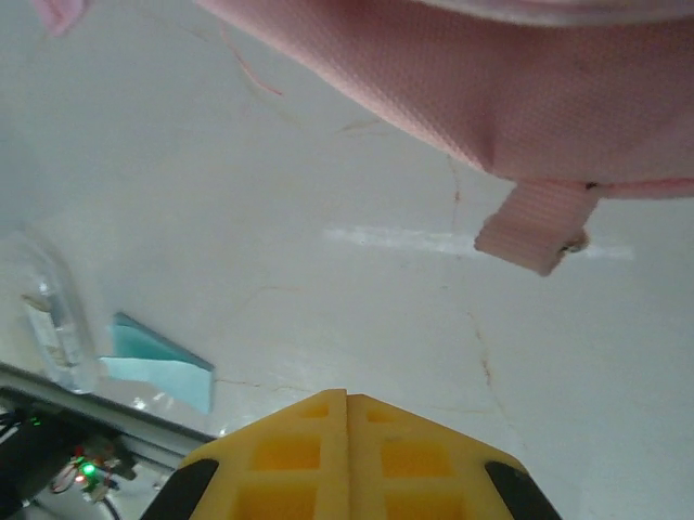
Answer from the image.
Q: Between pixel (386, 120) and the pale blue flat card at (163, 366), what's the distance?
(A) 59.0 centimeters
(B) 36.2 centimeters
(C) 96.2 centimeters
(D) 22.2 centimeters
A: (D) 22.2 centimeters
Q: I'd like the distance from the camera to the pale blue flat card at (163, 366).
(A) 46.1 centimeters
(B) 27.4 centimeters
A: (B) 27.4 centimeters
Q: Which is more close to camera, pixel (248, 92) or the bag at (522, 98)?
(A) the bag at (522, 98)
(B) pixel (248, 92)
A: (A) the bag at (522, 98)
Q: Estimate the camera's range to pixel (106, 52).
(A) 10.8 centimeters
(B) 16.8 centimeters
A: (B) 16.8 centimeters
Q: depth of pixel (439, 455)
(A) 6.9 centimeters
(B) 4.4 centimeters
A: (A) 6.9 centimeters
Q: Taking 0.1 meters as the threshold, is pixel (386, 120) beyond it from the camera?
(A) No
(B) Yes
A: (B) Yes
